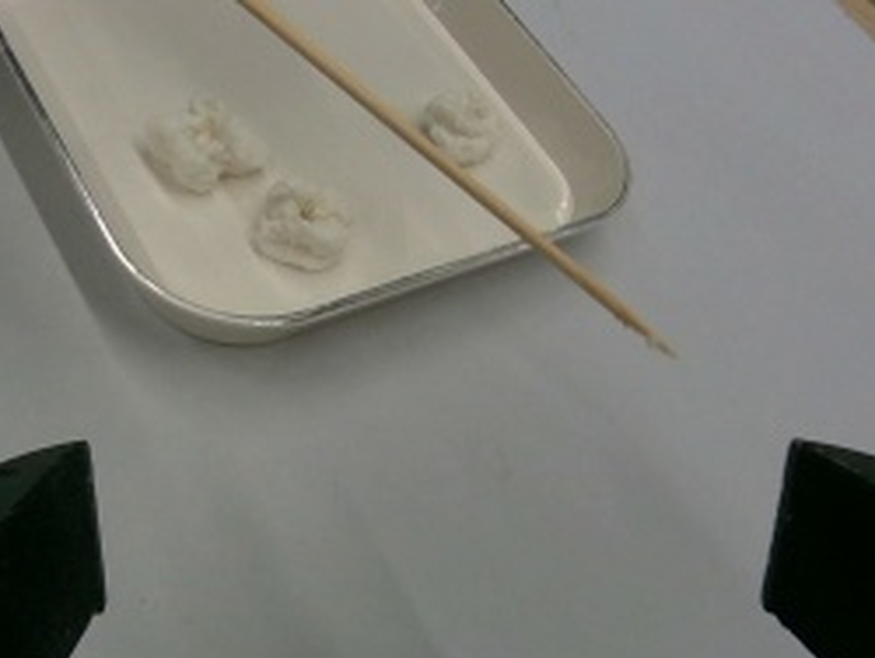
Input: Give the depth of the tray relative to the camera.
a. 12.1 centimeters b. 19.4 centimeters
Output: b
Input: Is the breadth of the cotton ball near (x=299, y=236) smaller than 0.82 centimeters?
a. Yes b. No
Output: b
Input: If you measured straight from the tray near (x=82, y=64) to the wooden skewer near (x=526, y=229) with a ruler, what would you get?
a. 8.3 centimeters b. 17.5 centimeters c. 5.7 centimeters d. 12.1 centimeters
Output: d
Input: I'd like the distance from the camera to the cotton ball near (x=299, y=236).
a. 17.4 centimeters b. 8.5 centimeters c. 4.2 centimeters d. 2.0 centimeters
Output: a
